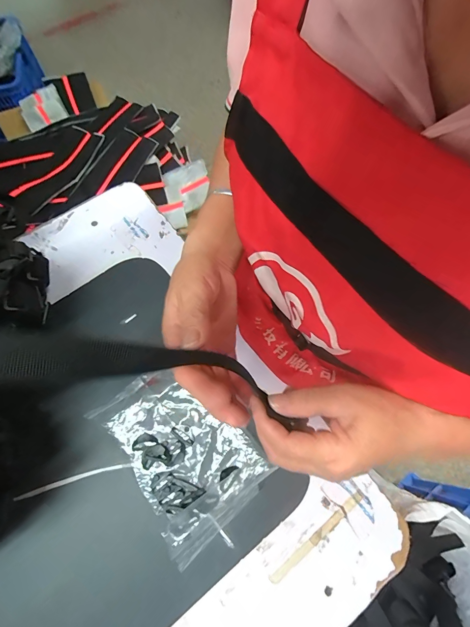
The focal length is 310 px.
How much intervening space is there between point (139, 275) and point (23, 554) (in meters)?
0.341

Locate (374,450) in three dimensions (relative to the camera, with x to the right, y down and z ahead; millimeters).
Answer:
(95, 93, 213)

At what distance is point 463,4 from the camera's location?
13.5 cm

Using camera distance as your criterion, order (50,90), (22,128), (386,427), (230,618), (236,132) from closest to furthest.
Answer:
(386,427)
(236,132)
(230,618)
(50,90)
(22,128)

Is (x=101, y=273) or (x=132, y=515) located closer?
(x=132, y=515)

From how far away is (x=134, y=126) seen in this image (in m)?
0.933

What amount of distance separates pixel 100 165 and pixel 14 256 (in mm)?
693

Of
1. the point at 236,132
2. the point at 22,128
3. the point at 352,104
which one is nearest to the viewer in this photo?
the point at 352,104

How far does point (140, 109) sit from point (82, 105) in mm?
190

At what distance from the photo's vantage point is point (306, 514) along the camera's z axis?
0.349 m

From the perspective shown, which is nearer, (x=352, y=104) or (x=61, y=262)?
(x=352, y=104)

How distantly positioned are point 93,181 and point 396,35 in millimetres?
933

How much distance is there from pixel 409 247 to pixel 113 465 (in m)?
0.369

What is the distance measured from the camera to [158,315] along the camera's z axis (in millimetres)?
422

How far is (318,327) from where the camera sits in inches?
9.52

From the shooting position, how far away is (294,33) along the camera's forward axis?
0.591ft

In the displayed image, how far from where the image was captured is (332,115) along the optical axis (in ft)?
0.558

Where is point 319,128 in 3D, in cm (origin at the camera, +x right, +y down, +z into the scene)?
(4.8, -10.5, 17.9)

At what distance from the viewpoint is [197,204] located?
0.948 metres

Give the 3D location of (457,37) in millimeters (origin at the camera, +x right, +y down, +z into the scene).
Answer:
(99, -123, 140)

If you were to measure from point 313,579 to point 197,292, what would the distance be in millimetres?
328

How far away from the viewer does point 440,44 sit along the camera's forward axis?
14.4 cm

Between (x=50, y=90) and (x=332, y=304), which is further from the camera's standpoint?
(x=50, y=90)
